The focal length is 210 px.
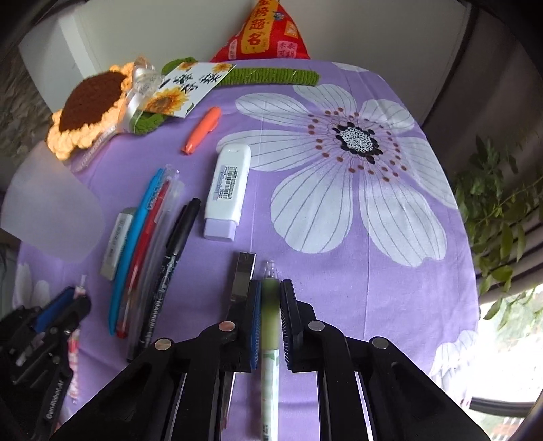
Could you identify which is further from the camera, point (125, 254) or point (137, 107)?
point (137, 107)

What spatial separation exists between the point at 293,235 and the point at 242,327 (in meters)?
0.079

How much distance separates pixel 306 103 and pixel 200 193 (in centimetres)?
15.7

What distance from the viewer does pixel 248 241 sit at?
14.3cm

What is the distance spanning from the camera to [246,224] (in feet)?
0.485

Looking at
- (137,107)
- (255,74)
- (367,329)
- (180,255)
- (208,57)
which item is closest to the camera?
(367,329)

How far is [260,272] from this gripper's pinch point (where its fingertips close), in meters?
0.013

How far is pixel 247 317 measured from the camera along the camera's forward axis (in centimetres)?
8.7

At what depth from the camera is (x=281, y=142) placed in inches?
7.03

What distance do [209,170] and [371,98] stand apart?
23.1 cm

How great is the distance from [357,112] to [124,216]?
26.0 centimetres

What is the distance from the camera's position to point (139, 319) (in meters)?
0.118

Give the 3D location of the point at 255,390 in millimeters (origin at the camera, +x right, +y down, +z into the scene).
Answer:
(-9, 99, 103)

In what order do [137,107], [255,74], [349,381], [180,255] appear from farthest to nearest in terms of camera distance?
1. [255,74]
2. [137,107]
3. [180,255]
4. [349,381]

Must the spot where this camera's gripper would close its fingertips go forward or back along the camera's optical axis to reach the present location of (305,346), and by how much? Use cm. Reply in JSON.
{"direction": "back", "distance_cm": 5.6}

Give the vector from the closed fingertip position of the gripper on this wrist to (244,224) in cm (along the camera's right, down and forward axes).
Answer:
(-1.9, -4.1, 1.8)

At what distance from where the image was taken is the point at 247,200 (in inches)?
6.11

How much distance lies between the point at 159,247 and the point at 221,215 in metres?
0.055

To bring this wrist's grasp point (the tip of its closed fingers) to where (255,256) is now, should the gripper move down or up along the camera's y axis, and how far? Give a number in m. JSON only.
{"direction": "up", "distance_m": 0.021}

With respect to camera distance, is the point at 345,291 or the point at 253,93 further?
the point at 253,93

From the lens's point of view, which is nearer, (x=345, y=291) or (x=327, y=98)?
(x=345, y=291)

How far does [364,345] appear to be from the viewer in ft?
0.228

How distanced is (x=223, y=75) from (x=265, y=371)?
28.6cm

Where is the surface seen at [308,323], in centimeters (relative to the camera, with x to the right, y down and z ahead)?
(1.6, 3.8, 8.1)

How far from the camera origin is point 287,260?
0.137 meters

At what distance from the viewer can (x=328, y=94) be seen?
0.213 metres

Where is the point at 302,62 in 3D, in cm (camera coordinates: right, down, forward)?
(5.2, -26.9, 25.0)
